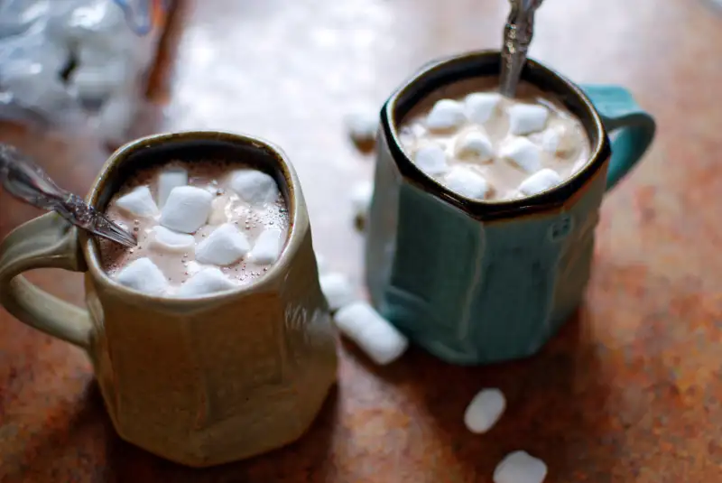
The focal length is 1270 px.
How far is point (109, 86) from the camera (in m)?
0.582
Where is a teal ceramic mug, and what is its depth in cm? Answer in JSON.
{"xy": [490, 244], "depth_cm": 45.8}
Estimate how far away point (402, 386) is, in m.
0.508
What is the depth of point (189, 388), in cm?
44.8
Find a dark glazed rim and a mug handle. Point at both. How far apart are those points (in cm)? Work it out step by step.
Dark glazed rim: pixel (493, 69), depth ≈ 50.4 cm
Mug handle: pixel (622, 127), depth ≈ 49.7 cm
Gap across the image ≈ 5.5 cm
Depth gap = 50.4 - 49.7 = 0.7 cm
Straight-line distance = √(gap across the image² + depth gap²) = √(5.5² + 0.7²) = 5.5 cm
